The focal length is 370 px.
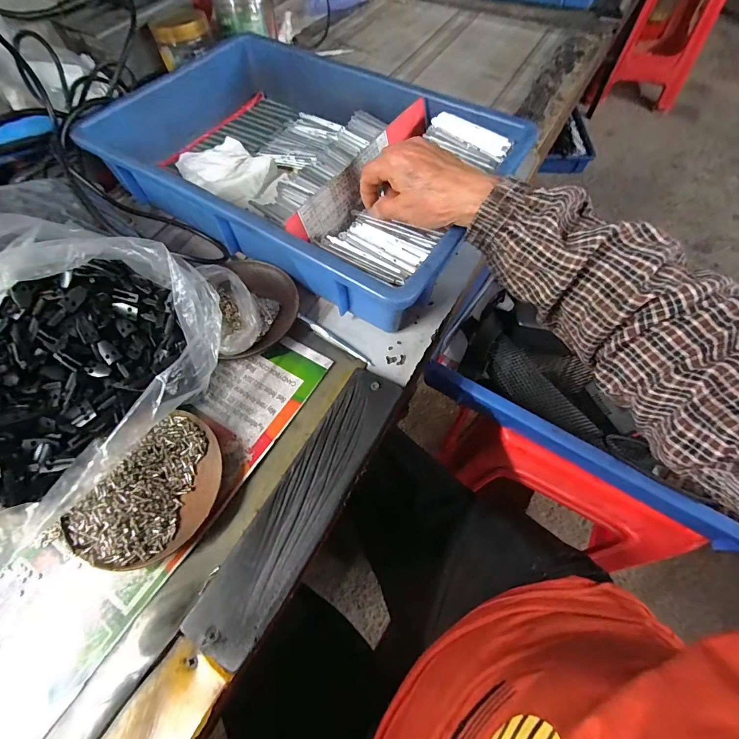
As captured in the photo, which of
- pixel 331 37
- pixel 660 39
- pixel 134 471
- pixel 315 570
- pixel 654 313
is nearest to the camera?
pixel 654 313

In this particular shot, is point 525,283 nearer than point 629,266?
No

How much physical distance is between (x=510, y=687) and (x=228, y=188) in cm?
54.5

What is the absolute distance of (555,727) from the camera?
0.193 m

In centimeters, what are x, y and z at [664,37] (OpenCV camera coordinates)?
(133.1, -149.7, 166.3)

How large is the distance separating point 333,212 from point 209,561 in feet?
1.070

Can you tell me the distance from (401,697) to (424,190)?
421mm

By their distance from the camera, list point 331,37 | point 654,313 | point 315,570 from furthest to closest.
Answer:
point 315,570, point 331,37, point 654,313

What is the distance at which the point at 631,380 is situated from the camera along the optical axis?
0.267m

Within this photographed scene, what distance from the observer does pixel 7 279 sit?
0.229 metres

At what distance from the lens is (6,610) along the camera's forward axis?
256 mm

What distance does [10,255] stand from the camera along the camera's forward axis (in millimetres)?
234

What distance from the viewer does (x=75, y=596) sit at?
0.255 m

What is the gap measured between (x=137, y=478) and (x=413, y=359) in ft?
0.799

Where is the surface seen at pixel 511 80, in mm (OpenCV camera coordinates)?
(235, -477, 608)

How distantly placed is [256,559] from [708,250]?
5.710 ft

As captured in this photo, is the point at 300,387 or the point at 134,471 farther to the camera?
the point at 300,387

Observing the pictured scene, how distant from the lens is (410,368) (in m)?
0.345

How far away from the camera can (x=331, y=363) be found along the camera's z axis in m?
0.345

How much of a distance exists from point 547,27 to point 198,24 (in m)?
0.624

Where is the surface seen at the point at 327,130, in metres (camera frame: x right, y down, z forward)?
(-0.058, -0.328, 0.506)

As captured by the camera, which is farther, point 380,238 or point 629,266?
point 380,238

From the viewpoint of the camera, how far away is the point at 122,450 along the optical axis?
0.896 feet
